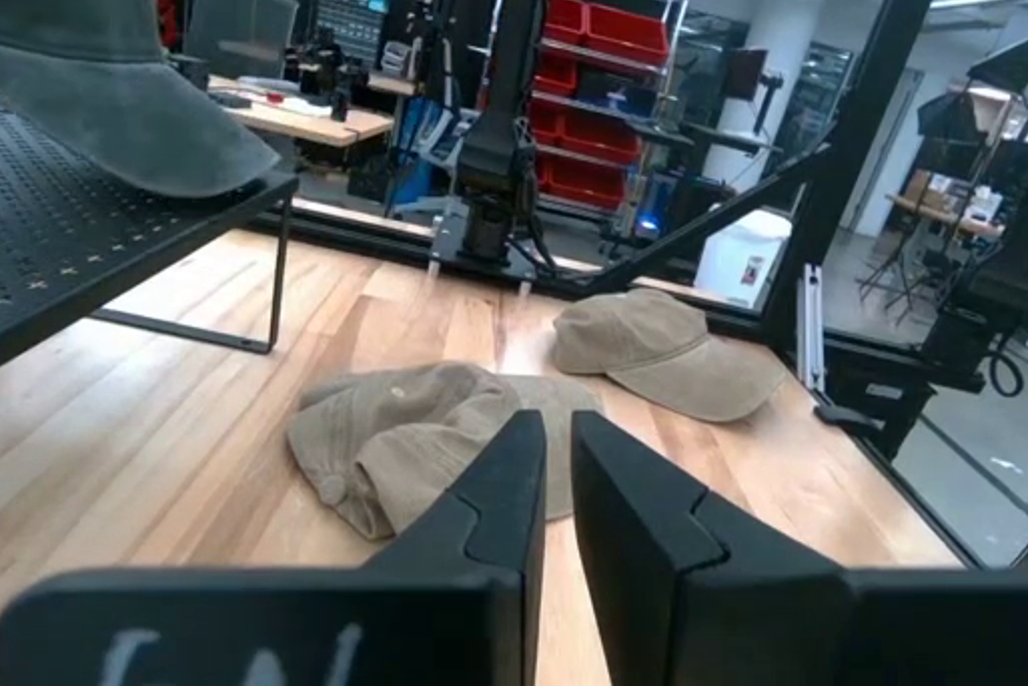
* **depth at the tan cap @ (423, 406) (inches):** 15.4
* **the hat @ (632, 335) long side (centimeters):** 19.8
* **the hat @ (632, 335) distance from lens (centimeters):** 58.3
